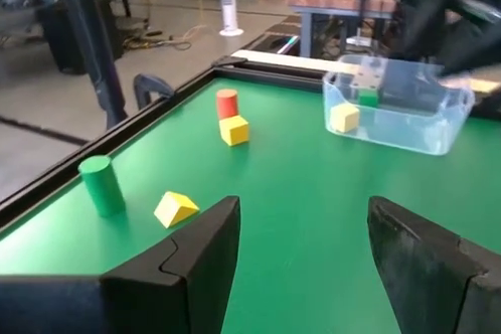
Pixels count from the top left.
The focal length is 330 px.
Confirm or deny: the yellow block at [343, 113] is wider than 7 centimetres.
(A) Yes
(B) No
B
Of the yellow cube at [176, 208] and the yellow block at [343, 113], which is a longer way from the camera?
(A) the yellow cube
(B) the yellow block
B
